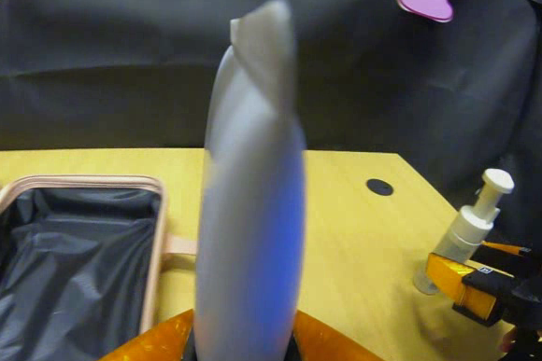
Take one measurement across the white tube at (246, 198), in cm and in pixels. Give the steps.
Physical size: about 2.7 cm
Opposite edges: (202, 195), (306, 203)
Size in the image = sqrt((306 - 202)^2 + (203 - 195)^2) = 104 px
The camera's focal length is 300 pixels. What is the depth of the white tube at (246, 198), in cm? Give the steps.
Depth = focal length * physical size / size in the image = 300 * 2.7 / 104 = 7.8 cm
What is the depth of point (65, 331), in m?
0.20
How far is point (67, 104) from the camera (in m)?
0.45
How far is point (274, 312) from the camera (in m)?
0.08
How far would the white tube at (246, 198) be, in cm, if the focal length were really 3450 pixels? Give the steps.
Depth = focal length * physical size / size in the image = 3450 * 2.7 / 104 = 89.6 cm
